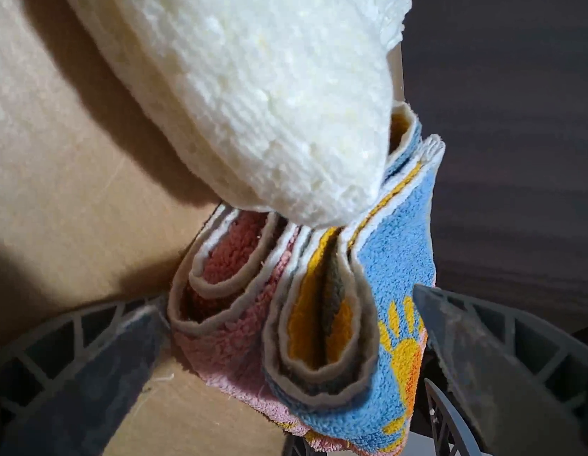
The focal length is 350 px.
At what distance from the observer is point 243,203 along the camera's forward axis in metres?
0.113

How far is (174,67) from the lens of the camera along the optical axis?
55 mm

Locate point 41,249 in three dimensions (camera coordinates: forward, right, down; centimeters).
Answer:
(8.0, -6.3, 0.6)

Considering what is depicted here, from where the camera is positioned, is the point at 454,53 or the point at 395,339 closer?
the point at 395,339

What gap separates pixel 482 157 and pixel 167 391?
100.5cm

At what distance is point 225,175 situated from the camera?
9.9 cm

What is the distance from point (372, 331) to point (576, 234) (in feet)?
3.839

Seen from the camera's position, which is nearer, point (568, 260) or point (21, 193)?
point (21, 193)

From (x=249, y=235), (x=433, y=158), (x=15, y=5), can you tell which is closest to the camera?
(x=15, y=5)

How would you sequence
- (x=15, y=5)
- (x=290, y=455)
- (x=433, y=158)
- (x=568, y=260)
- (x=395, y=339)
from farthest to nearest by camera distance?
(x=568, y=260), (x=290, y=455), (x=395, y=339), (x=433, y=158), (x=15, y=5)

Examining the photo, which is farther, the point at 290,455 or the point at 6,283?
the point at 290,455

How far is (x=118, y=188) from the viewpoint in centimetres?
9.6

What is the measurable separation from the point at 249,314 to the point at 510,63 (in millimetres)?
894

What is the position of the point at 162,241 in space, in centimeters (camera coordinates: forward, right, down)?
(11.4, -4.4, 0.5)

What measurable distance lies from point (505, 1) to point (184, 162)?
85.2cm

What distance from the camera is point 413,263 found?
18.8 cm

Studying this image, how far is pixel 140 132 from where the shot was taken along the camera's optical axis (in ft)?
0.322

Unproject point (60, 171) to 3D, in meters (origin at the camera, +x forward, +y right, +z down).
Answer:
(0.080, -0.058, -0.013)

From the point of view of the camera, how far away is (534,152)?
0.829 metres

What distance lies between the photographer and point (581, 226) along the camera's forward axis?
0.905 metres

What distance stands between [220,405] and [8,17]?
0.541 ft

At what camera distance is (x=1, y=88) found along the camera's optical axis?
64mm

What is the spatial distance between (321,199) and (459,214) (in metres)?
1.133
